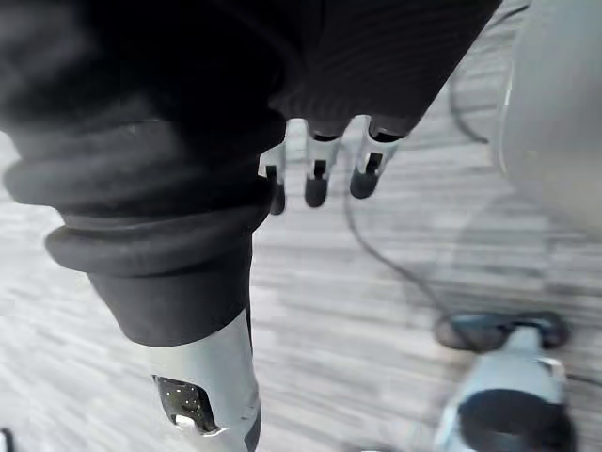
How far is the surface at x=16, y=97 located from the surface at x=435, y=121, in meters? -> 0.638 metres.
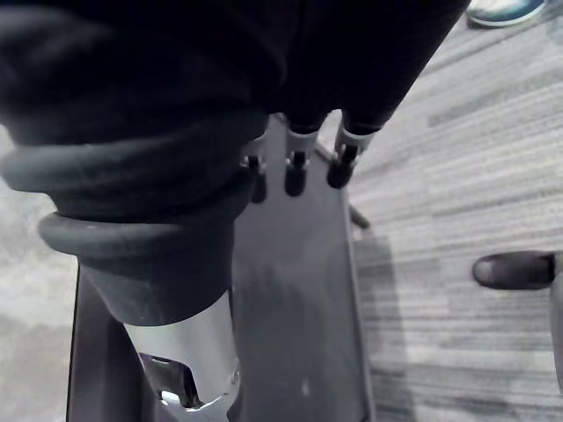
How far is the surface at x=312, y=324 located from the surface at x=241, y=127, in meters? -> 0.301 metres.
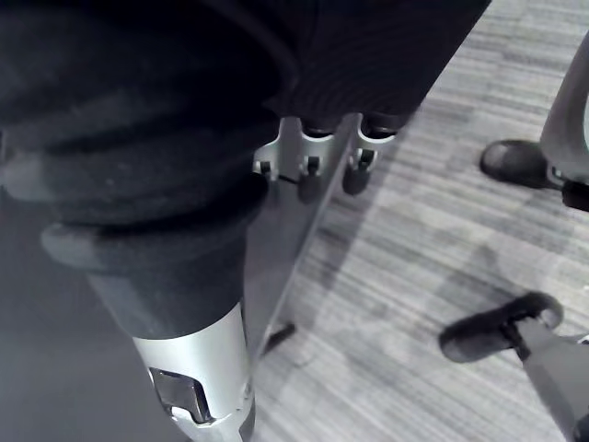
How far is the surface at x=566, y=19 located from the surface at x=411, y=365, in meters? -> 0.664 metres.
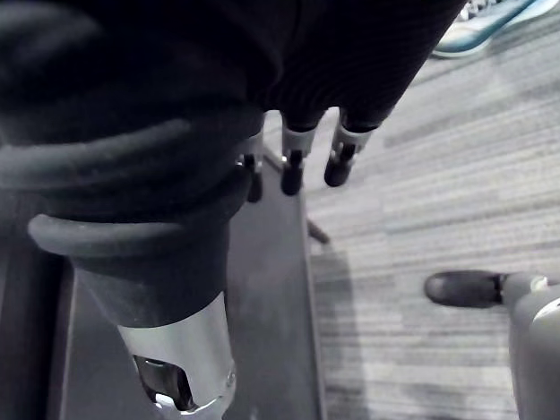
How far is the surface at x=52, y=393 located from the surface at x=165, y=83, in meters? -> 0.169 metres.
